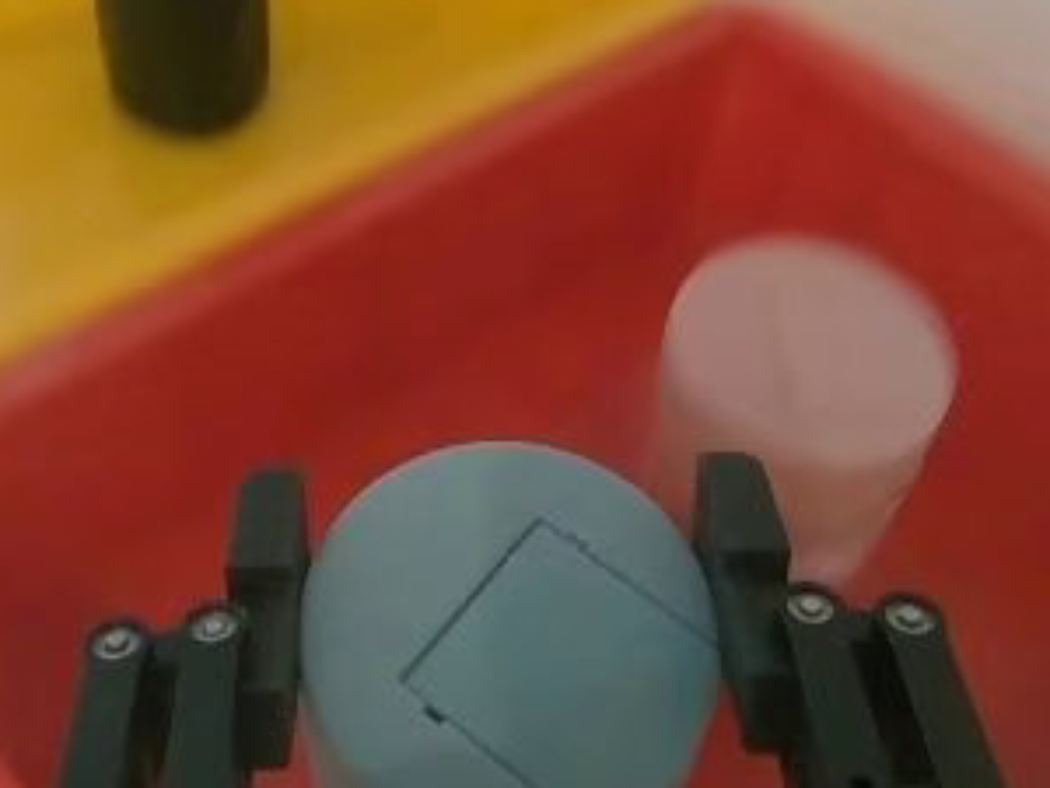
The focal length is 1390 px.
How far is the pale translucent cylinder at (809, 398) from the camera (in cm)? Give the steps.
Actual size ≈ 4.8 cm
Edge pixels: (665, 319), (923, 461)
Size in the image = √((923 - 665)² + (461 - 319)²) = 294 px
Depth = focal length × actual size / size in the image = 1390 × 4.8 / 294 = 22.7 cm
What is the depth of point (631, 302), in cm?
35.3
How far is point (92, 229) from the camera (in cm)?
35.7
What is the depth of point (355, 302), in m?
0.29
